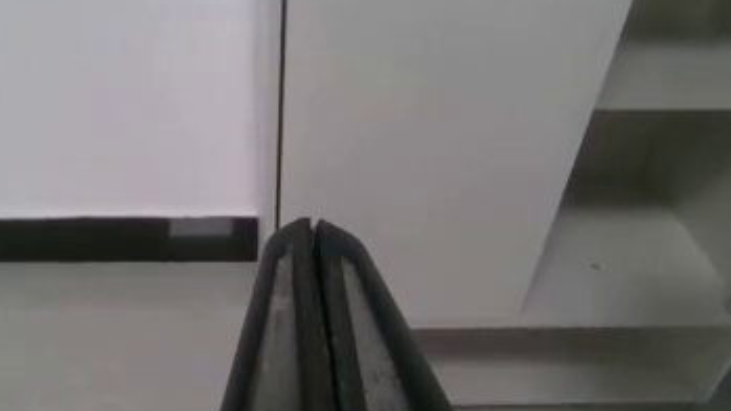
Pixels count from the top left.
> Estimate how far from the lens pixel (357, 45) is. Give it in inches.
18.1 inches
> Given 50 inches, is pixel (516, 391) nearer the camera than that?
Yes
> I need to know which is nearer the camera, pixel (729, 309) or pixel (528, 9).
Pixel (528, 9)
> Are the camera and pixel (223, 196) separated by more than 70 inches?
No
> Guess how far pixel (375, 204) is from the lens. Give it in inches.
21.1 inches
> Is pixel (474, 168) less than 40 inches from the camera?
Yes
